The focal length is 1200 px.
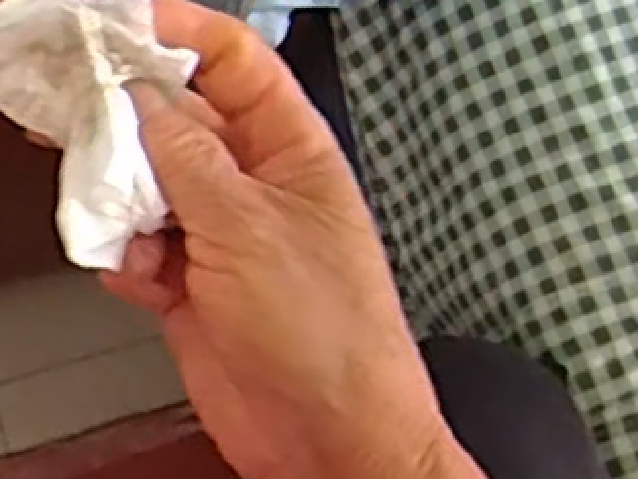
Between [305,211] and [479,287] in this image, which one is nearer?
[305,211]

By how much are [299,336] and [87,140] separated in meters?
0.078

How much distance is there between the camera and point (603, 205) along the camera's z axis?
0.611 m

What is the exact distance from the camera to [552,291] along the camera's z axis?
1.993ft

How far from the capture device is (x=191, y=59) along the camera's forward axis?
325 millimetres

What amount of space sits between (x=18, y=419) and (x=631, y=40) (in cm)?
58.8

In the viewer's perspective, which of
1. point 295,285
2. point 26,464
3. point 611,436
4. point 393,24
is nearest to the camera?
point 295,285

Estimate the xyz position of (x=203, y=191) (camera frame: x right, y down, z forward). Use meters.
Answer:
(-0.030, -0.013, 0.312)

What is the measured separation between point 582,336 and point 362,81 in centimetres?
18.9

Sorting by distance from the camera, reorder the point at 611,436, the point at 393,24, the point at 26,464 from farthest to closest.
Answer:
the point at 26,464
the point at 393,24
the point at 611,436

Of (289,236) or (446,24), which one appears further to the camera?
(446,24)

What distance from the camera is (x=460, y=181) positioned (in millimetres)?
643

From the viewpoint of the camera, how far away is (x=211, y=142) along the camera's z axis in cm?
32.2

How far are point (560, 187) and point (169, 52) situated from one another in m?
0.331

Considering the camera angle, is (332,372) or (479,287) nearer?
(332,372)

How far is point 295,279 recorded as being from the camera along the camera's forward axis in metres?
0.301

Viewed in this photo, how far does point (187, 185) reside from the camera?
1.029 feet

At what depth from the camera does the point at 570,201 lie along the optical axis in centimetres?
61.3

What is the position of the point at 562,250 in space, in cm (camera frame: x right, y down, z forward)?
(11.8, 0.5, 60.8)

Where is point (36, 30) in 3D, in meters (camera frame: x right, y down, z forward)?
(-0.076, -0.057, 0.317)

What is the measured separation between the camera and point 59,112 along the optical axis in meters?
0.323

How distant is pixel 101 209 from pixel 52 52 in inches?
1.85
